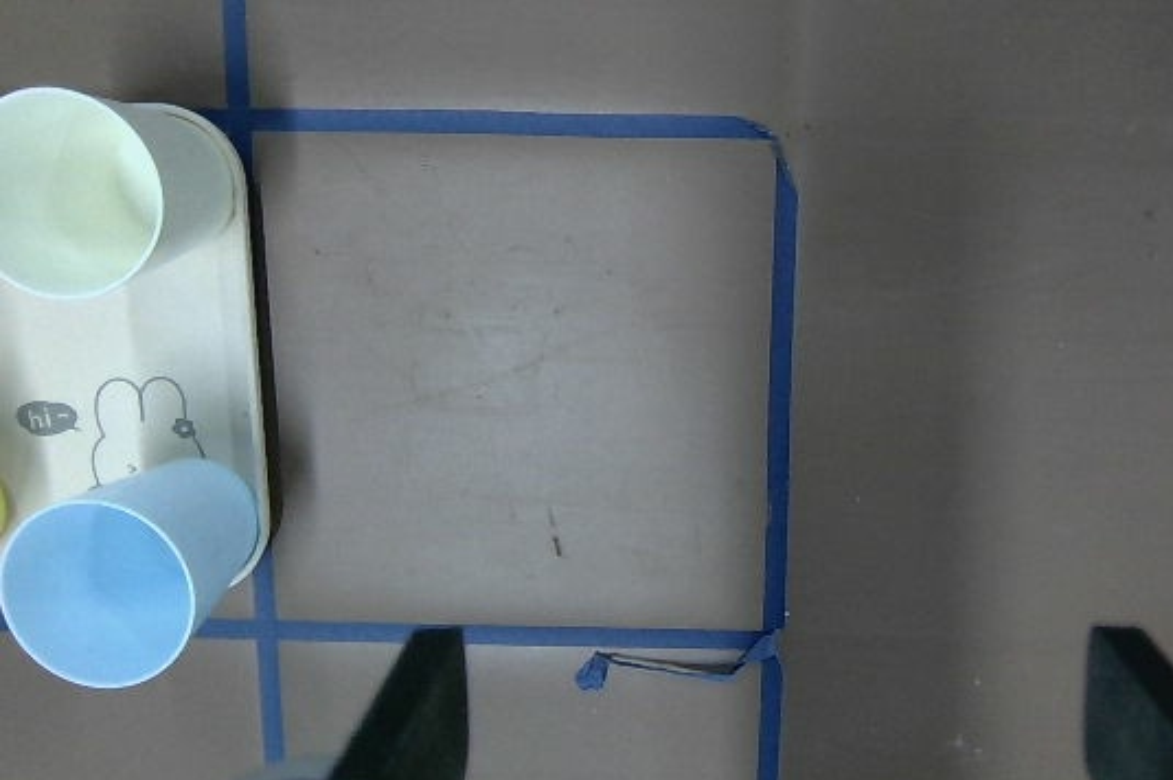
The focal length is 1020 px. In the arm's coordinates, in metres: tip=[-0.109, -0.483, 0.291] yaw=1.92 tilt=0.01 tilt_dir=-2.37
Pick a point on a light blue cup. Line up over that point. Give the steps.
Light blue cup: at (115, 572)
Going straight down, the gripper lands at: (742, 340)
Offset right in the image ≈ -0.275 m
Offset up in the image ≈ -0.091 m
Image right, in the arm's axes = (cos(yaw), sin(yaw)) = (cos(1.92), sin(1.92)) = (-0.342, 0.940)
Image up, in the arm's axes = (-sin(yaw), cos(yaw)) = (-0.940, -0.342)
Move = offset right · image right + offset up · image up = -0.275 · (-0.342, 0.940) + (-0.091) · (-0.940, -0.342) = (0.180, -0.227) m
Goal = tip + move = (-0.109, -0.483) + (0.180, -0.227) = (0.071, -0.710) m
Length of the move = √(0.180² + (-0.227)²) = 0.290 m
Already lined up (within 0.02 m)? 0.290 ≥ 0.02, so no
